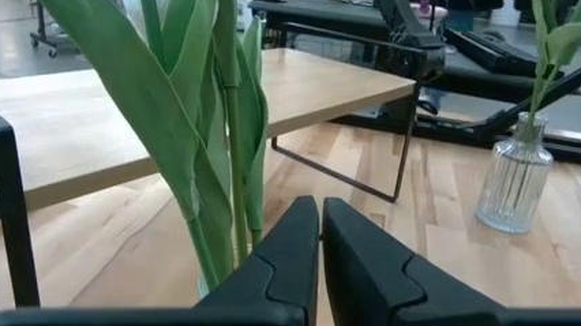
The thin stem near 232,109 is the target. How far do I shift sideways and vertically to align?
Left: 2.7cm, up: 1.2cm.
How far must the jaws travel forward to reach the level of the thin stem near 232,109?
Approx. 5.4cm.
